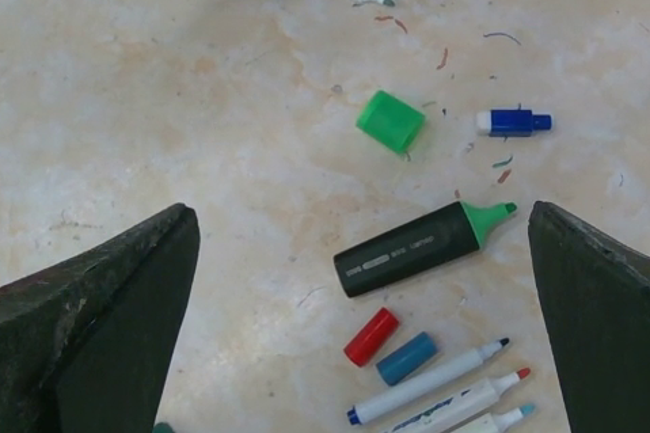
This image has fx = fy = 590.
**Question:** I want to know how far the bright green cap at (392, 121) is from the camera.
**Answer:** about 0.326 m

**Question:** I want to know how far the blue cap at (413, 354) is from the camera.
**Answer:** about 0.291 m

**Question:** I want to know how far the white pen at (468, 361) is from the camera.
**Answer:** about 0.289 m

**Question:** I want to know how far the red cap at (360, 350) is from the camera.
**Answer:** about 0.293 m

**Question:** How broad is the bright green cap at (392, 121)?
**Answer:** about 0.033 m

